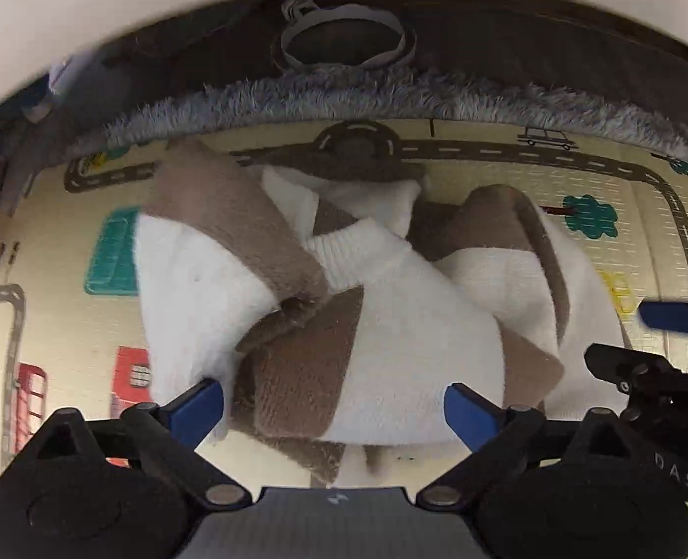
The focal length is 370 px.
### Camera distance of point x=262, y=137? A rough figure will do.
~41 cm

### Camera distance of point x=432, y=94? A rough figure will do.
~38 cm

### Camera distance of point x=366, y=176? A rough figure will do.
~37 cm

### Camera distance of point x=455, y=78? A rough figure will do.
~38 cm

